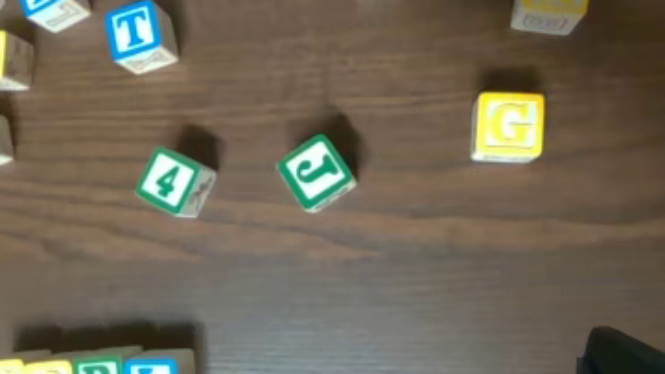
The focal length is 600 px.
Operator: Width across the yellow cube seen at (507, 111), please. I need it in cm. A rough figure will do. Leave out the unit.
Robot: 3
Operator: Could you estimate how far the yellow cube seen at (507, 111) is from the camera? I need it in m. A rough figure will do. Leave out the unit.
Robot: 0.29
